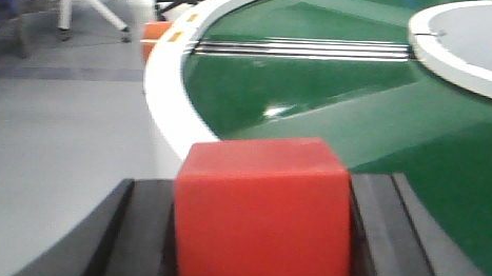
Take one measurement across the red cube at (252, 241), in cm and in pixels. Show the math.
Real span ≈ 3.5 cm
Opposite edges: (176, 244), (351, 239)
Span in the image = √((351 − 176)² + (244 − 239)²) = 175 px
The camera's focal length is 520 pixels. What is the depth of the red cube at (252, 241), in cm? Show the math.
Distance = focal length × real span ÷ span in the image = 520 × 3.5 ÷ 175 = 10.4 cm
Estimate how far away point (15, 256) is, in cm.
171.1
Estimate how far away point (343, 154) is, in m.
0.756
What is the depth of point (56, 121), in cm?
259.3
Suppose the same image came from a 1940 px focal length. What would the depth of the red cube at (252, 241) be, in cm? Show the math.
Distance = focal length × real span ÷ span in the image = 1940 × 3.5 ÷ 175 = 38.8 cm
